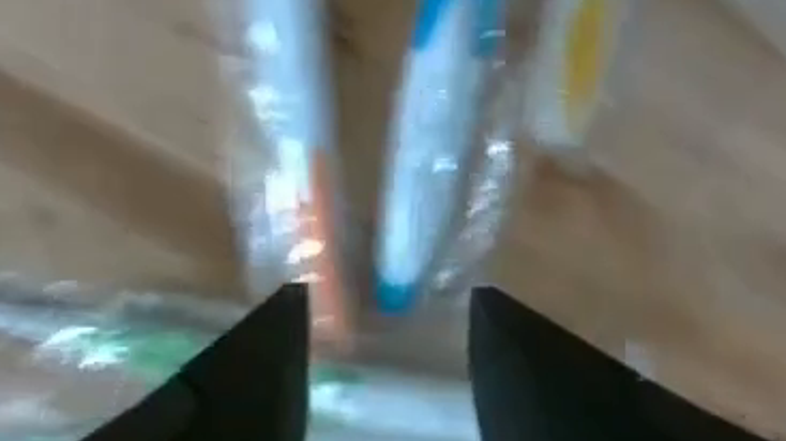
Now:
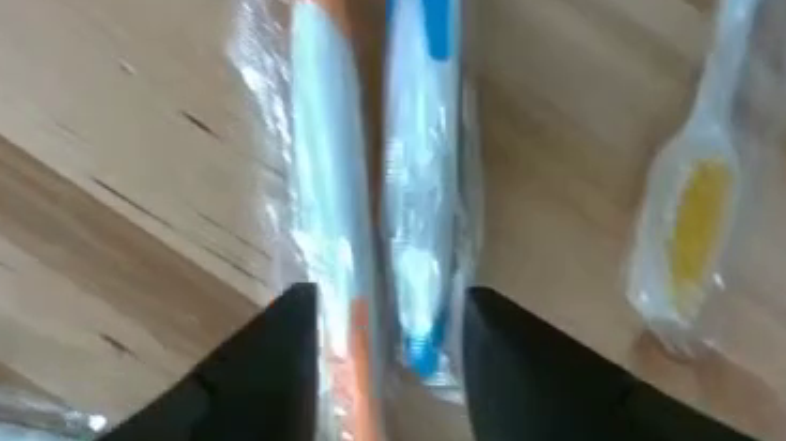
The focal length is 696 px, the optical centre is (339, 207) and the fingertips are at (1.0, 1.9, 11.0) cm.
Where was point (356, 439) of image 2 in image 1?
[317, 282]
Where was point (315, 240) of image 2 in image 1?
[266, 94]
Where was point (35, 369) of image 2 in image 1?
out of view
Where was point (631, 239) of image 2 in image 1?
[527, 71]
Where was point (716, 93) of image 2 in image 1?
out of view
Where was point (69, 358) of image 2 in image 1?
[13, 231]
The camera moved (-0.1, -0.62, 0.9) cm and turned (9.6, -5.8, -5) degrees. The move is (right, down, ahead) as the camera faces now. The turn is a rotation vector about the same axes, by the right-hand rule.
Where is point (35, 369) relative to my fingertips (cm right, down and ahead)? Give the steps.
Match in image 1: out of view, so can't triangulate
Depth by eye ≈ 14.5 cm
Right of the camera = (x - centre x) * depth / focal length = (35 - 339) * 14.5 / 696 = -6.3 cm
Down from the camera = (y - centre y) * depth / focal length = (369 - 207) * 14.5 / 696 = 3.4 cm
From the fingertips = (right, down, depth) - fingertips = (-6.3, 3.4, 14.5) - (1.0, 1.9, 11.0) = (-7.3, 1.5, 3.5) cm
Between the fingers? no
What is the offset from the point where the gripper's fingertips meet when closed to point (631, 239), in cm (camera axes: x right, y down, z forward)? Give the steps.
Match in image 1: (527, 71)
Lens distortion: small
With the camera's turn undone = (527, 71) rotated by (-9.6, 5.8, 5) degrees = (608, 207)
Disparity in y = 207 - 239 = -32 px
Pixels from centre = 207 - 207 = 0 px
Depth = (focal length * move down - pixels from centre * move ahead) / disparity = (696 * (-0.62) - 0 * 0.9) / (-32) = (-431.52 - 0) / (-32) = -431.52 / (-32) = 13.5 cm
Right of the camera = (x - centre x) * depth / focal length = (631 - 339) * 13.5 / 696 = 5.7 cm
Down from the camera = (y - centre y) * depth / focal length = (239 - 207) * 13.5 / 696 = 0.6 cm
From the fingertips = (right, down, depth) - fingertips = (5.7, 0.6, 13.5) - (1.0, 1.9, 11.0) = (4.7, -1.3, 2.5) cm
Between the fingers? no
